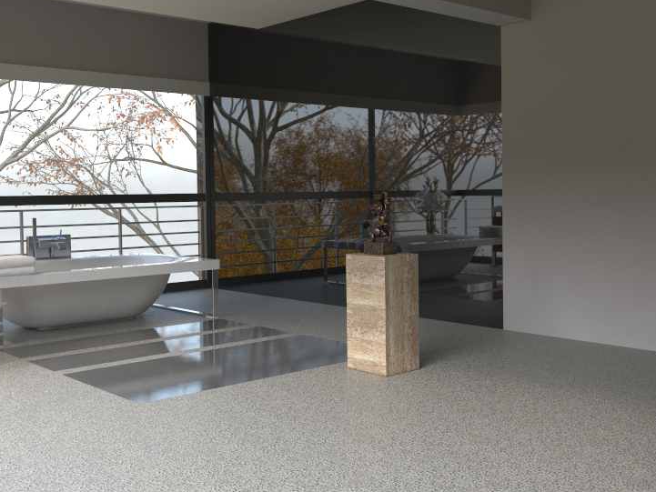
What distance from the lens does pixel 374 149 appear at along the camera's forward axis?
23.5 feet

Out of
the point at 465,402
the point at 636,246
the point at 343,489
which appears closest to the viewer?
the point at 343,489

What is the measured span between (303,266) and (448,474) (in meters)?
4.98

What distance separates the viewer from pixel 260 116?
27.4 feet

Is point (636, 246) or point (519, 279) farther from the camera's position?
point (519, 279)

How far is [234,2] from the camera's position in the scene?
713 centimetres

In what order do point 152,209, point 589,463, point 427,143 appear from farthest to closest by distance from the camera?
point 152,209 → point 427,143 → point 589,463

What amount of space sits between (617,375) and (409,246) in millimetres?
2539

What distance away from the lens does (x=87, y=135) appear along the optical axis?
981 cm

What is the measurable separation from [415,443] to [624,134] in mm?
2977

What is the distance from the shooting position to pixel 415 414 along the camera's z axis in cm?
391

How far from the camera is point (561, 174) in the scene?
18.9 feet

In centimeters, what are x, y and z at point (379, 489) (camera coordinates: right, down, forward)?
(19, 88, 294)

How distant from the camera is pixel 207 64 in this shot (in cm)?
903

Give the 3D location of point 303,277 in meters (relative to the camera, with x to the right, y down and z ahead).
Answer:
(-0.24, 0.31, 7.99)

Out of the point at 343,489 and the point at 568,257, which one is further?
the point at 568,257

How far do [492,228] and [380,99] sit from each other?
163 centimetres

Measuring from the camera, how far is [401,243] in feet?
22.9

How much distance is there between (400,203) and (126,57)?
136 inches

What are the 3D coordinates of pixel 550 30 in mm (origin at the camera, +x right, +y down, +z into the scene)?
(1598, -1552, 5769)

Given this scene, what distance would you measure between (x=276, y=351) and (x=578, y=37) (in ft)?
9.91

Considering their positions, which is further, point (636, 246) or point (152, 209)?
point (152, 209)

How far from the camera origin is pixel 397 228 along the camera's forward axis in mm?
7004
